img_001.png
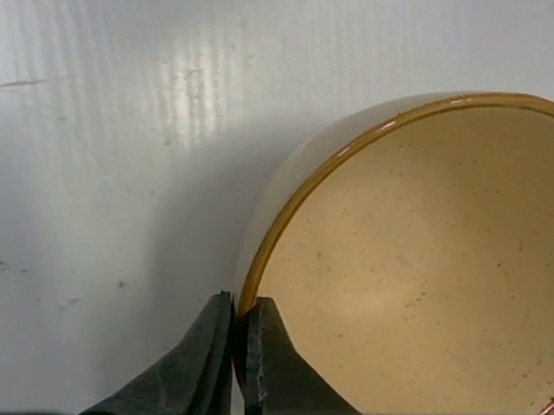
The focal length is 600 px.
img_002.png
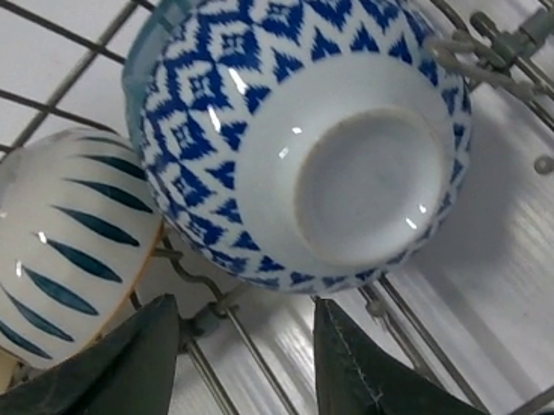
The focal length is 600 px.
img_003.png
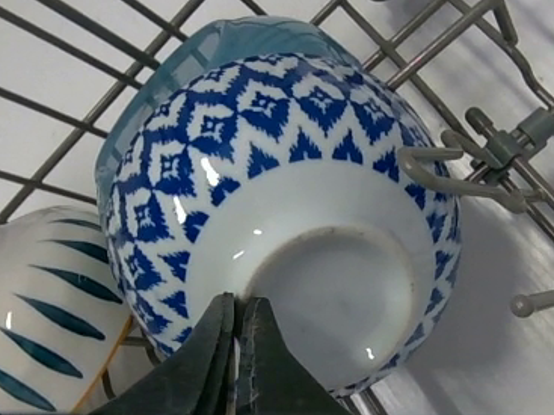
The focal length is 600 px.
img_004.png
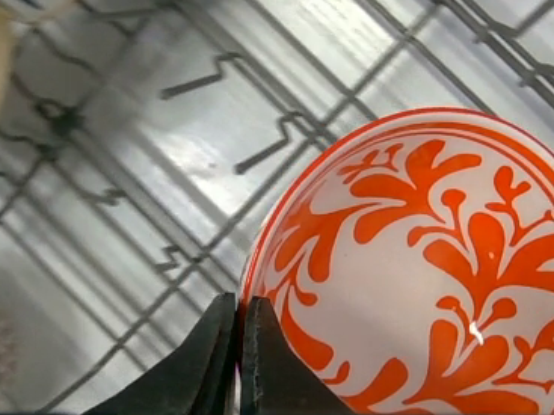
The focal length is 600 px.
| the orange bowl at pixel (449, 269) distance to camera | 191 millimeters. |
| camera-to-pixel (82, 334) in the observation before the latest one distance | 215 millimeters. |
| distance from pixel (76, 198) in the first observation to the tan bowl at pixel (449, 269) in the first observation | 112 millimeters. |
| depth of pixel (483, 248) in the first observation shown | 167 millimeters. |
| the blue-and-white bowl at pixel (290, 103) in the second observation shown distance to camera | 158 millimeters. |
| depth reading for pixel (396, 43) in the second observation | 168 millimeters. |
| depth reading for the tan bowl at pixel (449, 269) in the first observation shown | 169 millimeters. |
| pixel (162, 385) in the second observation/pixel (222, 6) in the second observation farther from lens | Pixel (222, 6) in the second observation. |
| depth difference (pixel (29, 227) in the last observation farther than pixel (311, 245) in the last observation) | 212 millimeters. |
